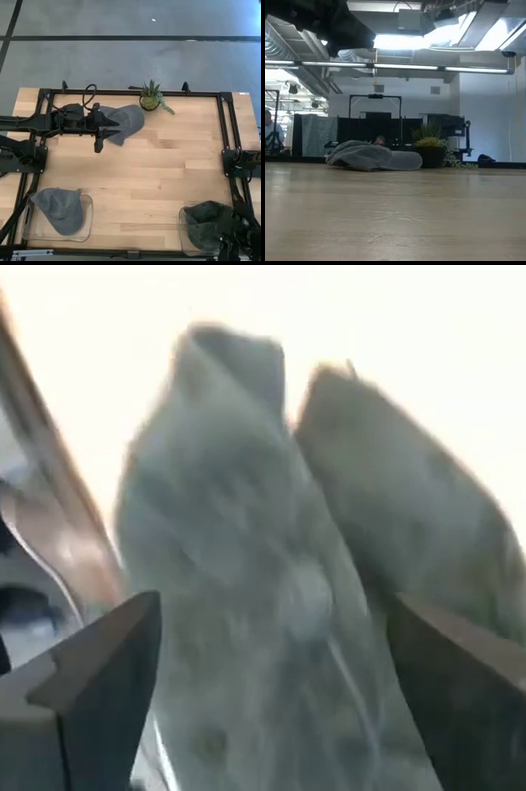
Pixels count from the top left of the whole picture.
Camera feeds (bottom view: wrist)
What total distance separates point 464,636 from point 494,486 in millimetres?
255

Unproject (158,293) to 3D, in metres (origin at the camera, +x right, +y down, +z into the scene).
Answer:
(-0.070, -0.157, 0.316)

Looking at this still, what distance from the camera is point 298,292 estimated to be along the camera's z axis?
0.315m

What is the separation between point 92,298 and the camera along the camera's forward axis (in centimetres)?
31.7

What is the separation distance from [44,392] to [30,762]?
1.029 feet

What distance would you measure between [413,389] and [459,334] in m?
0.047

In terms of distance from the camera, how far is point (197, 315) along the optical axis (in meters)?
0.315

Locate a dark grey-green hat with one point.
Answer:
[281, 587]

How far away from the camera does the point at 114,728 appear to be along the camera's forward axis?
7.4 centimetres

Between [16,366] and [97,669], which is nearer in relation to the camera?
[97,669]

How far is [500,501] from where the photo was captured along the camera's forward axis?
1.002 ft

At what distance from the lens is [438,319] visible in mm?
313

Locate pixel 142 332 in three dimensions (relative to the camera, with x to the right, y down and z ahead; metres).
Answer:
(-0.081, -0.130, 0.315)

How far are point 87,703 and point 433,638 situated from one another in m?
0.059

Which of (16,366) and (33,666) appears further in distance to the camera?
(16,366)

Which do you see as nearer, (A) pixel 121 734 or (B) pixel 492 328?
(A) pixel 121 734

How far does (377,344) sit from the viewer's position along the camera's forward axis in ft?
1.025

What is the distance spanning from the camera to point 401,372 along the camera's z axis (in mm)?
311
